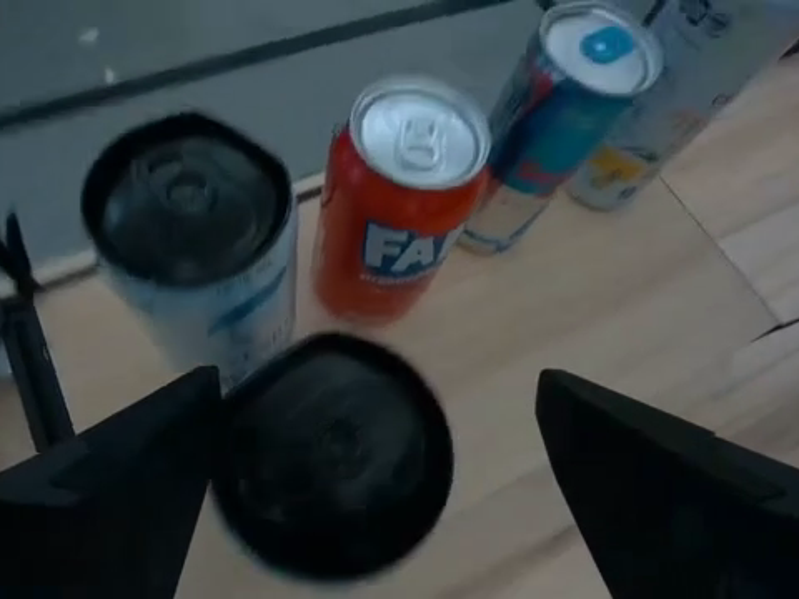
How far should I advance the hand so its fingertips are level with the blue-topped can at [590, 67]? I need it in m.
The along-axis distance from the fingertips to the blue-topped can at [590, 67] works out to 0.137m.

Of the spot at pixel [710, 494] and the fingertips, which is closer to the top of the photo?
The fingertips are closer to the top edge than the spot at pixel [710, 494].

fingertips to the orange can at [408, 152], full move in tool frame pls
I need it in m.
The three-part move needed to put the fingertips on the orange can at [408, 152] is 0.014m to the right, 0.040m up and 0.110m forward.

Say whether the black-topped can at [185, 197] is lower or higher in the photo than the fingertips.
In the photo, the black-topped can at [185, 197] appears higher than the fingertips.

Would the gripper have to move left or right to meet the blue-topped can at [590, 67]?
The blue-topped can at [590, 67] is positioned to the gripper's right.

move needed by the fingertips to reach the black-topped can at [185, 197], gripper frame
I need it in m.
Seen from the gripper's frame, the fingertips reach the black-topped can at [185, 197] by moving 0.052m to the left, 0.034m up and 0.046m forward.

